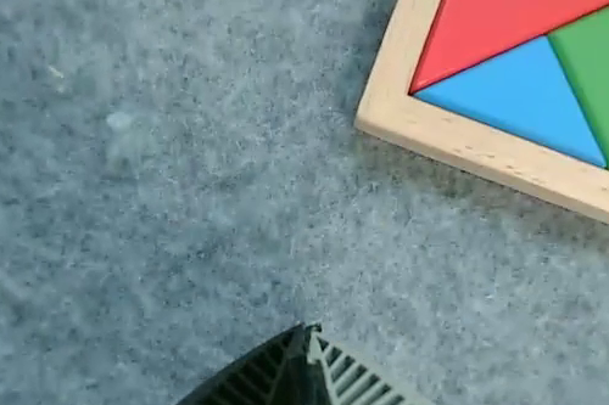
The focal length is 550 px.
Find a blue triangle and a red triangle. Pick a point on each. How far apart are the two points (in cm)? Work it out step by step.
Blue triangle: pixel (517, 91), depth ≈ 12.8 cm
Red triangle: pixel (492, 12), depth ≈ 12.8 cm
Gap across the image ≈ 1.9 cm
Depth gap = 12.8 − 12.8 = 0.0 cm
Straight-line distance = √(gap across the image² + depth gap²) = √(1.9² + 0.0²) = 1.9 cm
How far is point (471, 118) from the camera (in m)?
0.13
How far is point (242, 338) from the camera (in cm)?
13.1
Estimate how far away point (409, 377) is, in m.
0.13
